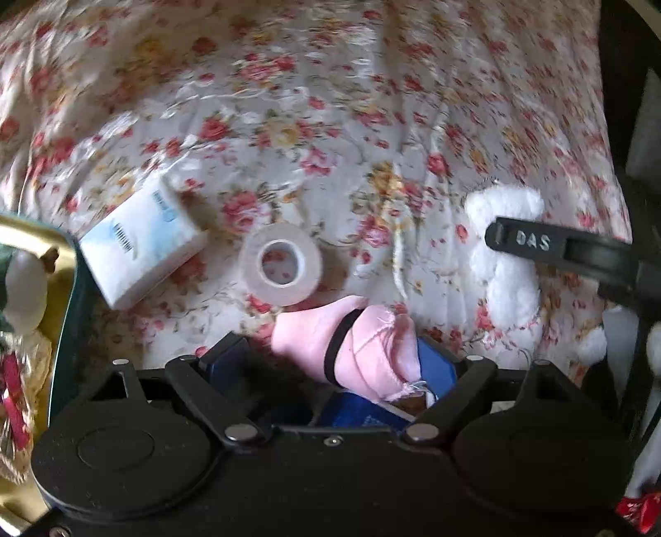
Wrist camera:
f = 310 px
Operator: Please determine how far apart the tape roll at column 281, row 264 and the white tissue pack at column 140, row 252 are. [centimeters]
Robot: Around 8.6 centimeters
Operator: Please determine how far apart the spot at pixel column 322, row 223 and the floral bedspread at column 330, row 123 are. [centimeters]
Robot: Around 8.9 centimeters
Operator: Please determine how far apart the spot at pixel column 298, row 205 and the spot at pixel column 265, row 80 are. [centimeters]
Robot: Around 13.0 centimeters
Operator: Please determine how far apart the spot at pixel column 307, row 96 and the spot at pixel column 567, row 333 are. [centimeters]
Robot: Around 31.4 centimeters
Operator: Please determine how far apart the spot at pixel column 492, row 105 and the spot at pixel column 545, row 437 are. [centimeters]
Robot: Around 37.3 centimeters
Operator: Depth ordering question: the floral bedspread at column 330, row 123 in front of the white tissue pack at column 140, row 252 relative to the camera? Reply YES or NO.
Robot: NO
